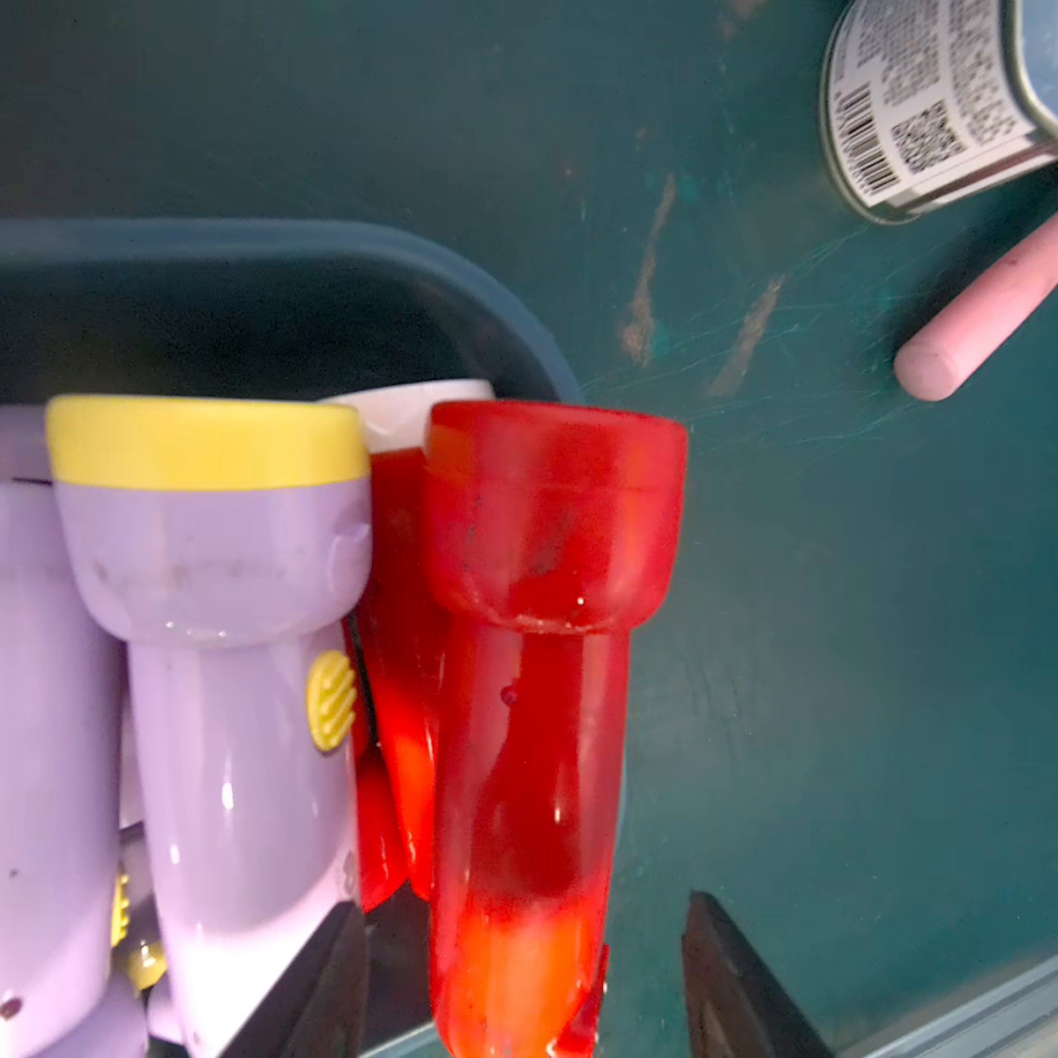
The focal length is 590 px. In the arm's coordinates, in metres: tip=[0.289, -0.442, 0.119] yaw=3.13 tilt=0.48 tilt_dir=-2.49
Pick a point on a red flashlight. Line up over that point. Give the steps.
Red flashlight: at (529, 686)
Spot straight below the gripper: (507, 864)
Error right in the image ~ 0.004 m
Error up in the image ~ 0.029 m
Image right, in the arm's axes = (cos(yaw), sin(yaw)) = (cos(3.13), sin(3.13)) = (-1.000, 0.012)
Image up, in the arm's axes = (-sin(yaw), cos(yaw)) = (-0.012, -1.000)
Move = error right * image right + error up * image up = 0.004 * (-1.000, 0.012) + 0.029 * (-0.012, -1.000) = (-0.004, -0.029) m
Goal = tip + move = (0.289, -0.442) + (-0.004, -0.029) = (0.285, -0.471) m
Length of the move = sqrt((-0.004)**2 + (-0.029)**2) = 0.029 m
Lined up before moving (within 0.02 m)? 0.029 >= 0.02, so no
